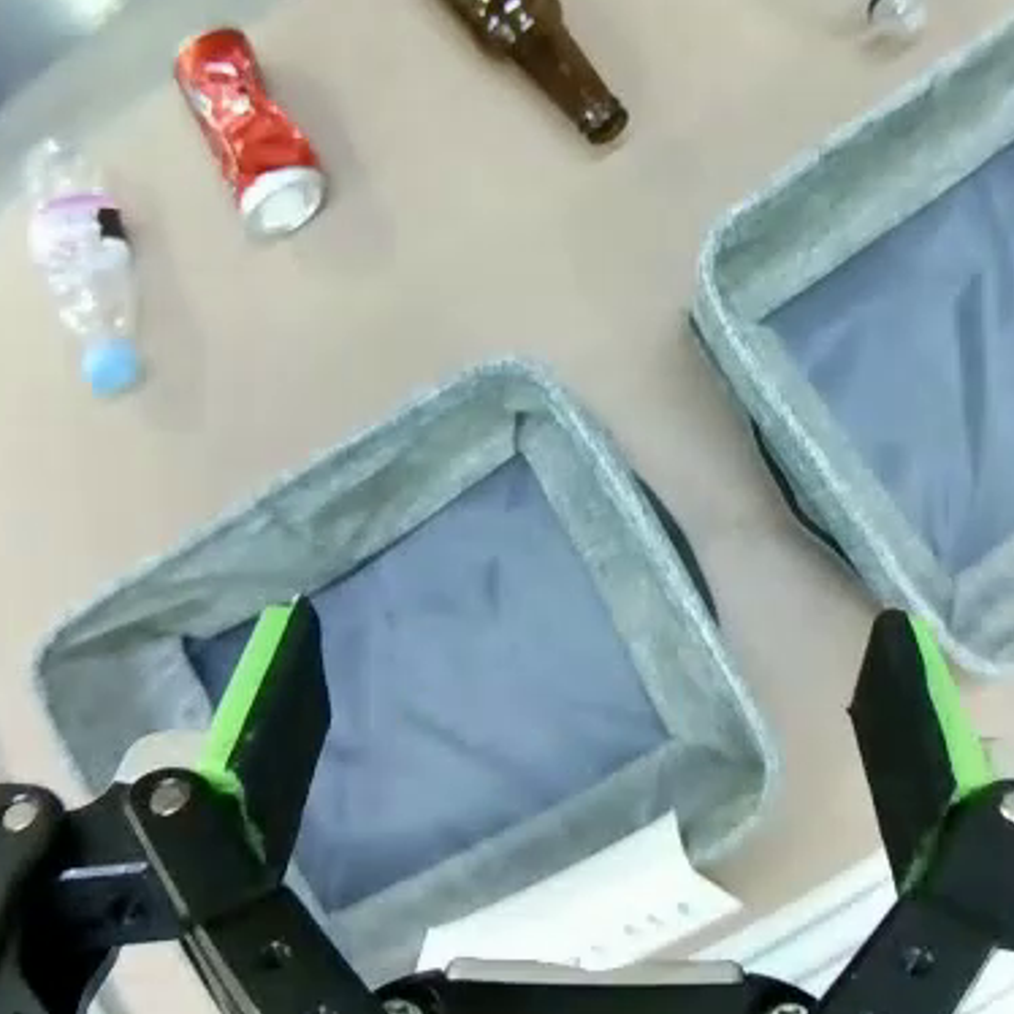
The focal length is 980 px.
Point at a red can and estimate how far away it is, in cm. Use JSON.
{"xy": [269, 166], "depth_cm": 48.4}
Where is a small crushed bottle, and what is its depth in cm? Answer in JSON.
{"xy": [77, 234], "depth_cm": 49.7}
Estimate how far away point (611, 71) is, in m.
0.507
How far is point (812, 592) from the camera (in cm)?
42.7
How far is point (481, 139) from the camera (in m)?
0.502
